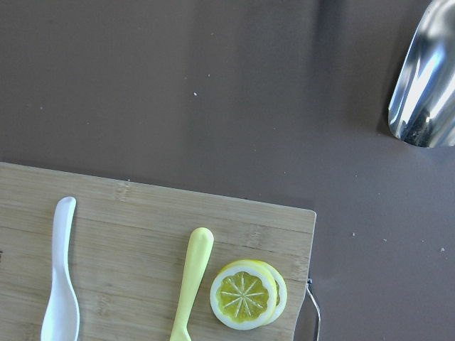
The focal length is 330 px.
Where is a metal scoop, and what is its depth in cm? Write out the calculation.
Pixel: (422, 103)
Edges: (421, 19), (421, 145)
Apparent size = 145 - 19 = 126 px
Real size ≈ 10.9 cm
Distance from the camera = focal length * real size / apparent size = 330 * 10.9 / 126 = 28.5 cm
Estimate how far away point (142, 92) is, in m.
0.338
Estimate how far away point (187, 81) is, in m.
0.334
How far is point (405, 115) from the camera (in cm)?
29.6
